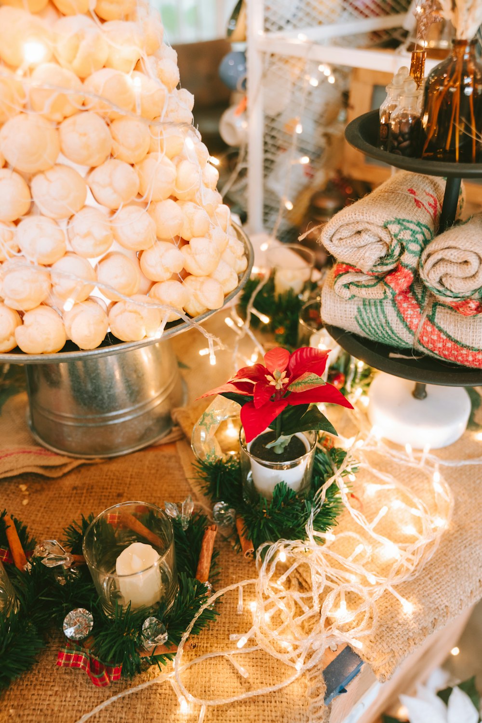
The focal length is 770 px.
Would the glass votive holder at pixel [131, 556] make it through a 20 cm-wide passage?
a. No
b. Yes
b.

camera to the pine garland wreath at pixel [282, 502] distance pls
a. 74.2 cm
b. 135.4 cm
a.

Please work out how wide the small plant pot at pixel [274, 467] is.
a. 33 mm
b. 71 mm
b.

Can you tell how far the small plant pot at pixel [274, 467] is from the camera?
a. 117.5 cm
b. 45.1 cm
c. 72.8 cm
c.

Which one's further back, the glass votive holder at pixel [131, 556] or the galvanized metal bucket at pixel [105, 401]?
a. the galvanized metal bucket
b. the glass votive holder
a.

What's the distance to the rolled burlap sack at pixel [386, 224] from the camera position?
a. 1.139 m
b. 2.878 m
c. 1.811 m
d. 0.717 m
d.

